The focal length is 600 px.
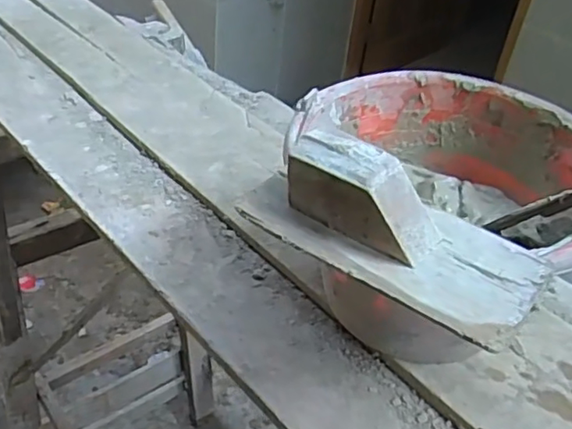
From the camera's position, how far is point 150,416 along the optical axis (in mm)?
1863

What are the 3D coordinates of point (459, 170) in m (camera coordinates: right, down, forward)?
(0.159, -0.041, 0.569)

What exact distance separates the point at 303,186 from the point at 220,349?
0.205 m

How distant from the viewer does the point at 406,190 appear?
1.175ft

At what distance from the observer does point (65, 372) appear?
1.359 metres

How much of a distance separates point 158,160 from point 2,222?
0.441 metres

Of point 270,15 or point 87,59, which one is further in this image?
point 270,15

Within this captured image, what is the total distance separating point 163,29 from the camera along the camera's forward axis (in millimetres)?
1050

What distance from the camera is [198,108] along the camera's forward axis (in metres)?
0.796

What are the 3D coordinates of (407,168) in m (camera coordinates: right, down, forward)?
(0.115, -0.044, 0.582)

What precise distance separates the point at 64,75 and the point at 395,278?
668 mm

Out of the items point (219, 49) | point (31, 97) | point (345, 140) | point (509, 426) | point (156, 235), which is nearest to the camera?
point (345, 140)

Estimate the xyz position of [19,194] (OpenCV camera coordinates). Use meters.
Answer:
(-0.552, -0.041, 1.214)

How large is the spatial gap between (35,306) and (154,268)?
5.838 feet

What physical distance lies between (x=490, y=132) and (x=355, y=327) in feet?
0.688

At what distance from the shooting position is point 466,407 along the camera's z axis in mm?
472

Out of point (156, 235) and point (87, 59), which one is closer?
point (156, 235)

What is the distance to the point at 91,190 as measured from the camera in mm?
665

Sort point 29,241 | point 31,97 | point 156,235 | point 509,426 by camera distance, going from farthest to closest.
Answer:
point 29,241
point 31,97
point 156,235
point 509,426

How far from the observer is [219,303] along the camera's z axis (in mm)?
553

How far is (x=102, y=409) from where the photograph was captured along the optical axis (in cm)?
157.1

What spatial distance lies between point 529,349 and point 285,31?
2.426 meters
